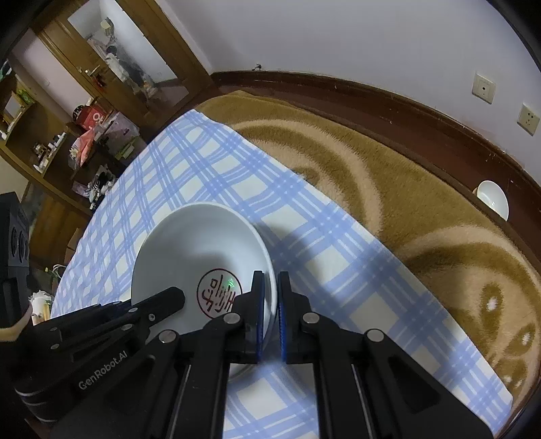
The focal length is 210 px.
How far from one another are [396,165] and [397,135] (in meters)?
0.705

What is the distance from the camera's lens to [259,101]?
0.310 meters

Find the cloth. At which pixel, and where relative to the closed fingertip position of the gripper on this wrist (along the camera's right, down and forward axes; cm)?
[209, 175], offset (-7.3, -9.4, 10.8)

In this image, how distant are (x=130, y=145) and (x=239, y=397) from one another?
164.2cm

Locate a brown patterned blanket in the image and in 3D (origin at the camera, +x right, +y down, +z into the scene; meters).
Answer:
(423, 203), at (0.130, -0.018, 0.142)

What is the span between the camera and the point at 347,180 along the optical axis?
0.178 m

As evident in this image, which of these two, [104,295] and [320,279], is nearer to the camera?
[320,279]

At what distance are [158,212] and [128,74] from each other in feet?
15.535

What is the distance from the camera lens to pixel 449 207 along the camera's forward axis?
13.0 cm

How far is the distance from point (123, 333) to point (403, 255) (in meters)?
0.183

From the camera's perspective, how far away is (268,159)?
0.221 metres

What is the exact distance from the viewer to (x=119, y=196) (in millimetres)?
331

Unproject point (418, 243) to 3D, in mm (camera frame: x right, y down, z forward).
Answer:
(113, 15, 129)

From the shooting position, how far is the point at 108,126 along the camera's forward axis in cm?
88.7

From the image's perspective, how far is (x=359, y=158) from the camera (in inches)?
7.25

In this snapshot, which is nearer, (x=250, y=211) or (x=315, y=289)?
(x=315, y=289)

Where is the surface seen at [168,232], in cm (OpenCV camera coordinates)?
(-7.8, 0.7, 14.6)

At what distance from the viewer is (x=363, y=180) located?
172 millimetres

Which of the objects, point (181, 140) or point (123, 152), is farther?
point (123, 152)
